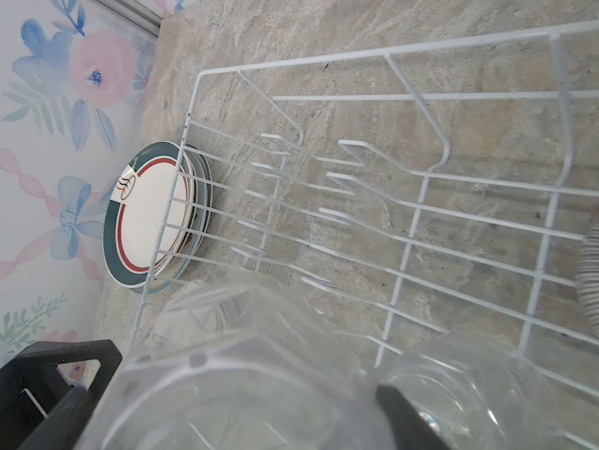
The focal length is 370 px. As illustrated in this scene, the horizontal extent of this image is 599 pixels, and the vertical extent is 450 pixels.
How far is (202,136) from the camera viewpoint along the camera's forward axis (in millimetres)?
536

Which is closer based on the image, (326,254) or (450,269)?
(450,269)

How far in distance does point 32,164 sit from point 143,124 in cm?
20.2

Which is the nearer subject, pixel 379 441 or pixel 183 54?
pixel 379 441

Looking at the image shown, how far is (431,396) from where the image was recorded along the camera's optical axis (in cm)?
20.0

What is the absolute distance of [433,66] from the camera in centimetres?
34.6

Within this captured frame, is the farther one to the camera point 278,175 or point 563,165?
point 278,175

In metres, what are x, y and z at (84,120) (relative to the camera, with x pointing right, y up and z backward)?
(-0.403, 0.182, -0.631)

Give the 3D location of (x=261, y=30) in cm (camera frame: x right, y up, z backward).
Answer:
(-5.4, 24.8, -49.4)

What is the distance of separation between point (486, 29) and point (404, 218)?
157 millimetres

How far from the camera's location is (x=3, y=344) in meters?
0.565

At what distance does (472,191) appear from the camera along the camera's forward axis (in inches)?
12.32

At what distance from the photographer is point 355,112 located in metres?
0.385

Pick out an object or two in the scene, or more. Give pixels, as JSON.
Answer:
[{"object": "cup", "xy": [235, 428]}]

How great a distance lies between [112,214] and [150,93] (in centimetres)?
24.3

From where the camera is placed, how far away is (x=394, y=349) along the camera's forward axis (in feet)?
1.046

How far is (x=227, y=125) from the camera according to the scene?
0.505m

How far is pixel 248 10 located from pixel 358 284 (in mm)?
399
